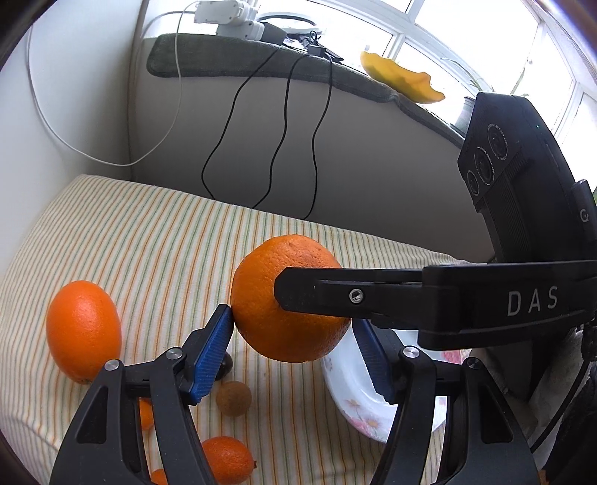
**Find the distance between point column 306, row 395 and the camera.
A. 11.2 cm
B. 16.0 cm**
B

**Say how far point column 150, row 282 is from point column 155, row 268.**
1.6 cm

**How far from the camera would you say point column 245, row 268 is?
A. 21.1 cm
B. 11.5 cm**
B

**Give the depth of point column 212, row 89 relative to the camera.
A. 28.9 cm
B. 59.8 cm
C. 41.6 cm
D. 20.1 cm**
A

